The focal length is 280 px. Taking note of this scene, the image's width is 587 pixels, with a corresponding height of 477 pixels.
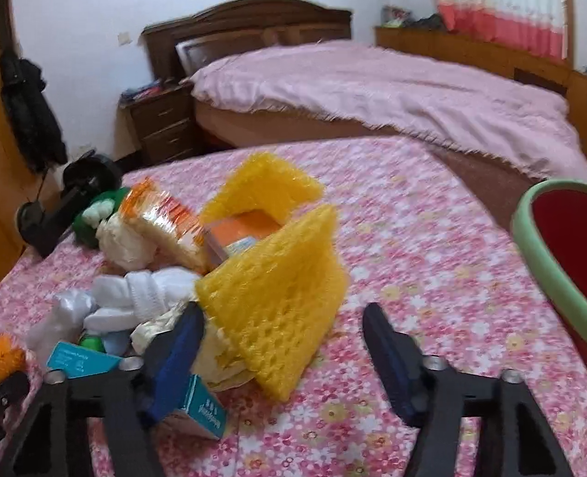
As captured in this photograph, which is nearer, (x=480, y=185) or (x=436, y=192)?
(x=436, y=192)

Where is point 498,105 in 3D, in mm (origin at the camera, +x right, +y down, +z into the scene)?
(725, -462, 723)

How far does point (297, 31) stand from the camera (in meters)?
1.969

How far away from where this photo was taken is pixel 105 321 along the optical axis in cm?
13.4

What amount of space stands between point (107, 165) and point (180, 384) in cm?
32.2

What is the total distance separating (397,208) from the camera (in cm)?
24.5

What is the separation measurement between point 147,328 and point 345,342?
10.9 centimetres

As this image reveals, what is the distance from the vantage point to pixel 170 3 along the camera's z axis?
131.5cm

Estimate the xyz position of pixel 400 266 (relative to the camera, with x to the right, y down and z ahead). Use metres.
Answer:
(0.077, 0.020, 0.193)

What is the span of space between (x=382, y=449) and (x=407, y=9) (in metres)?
3.912

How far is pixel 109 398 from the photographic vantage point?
2.13 inches

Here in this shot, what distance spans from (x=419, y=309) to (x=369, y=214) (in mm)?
103

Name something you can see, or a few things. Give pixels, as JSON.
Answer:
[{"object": "yellow foam net", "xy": [279, 300]}]

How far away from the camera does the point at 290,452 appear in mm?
109

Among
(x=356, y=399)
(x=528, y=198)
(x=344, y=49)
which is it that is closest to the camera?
(x=356, y=399)

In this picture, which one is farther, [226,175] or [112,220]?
[226,175]

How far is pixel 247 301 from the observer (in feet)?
0.355

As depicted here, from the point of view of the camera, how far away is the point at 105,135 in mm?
1516
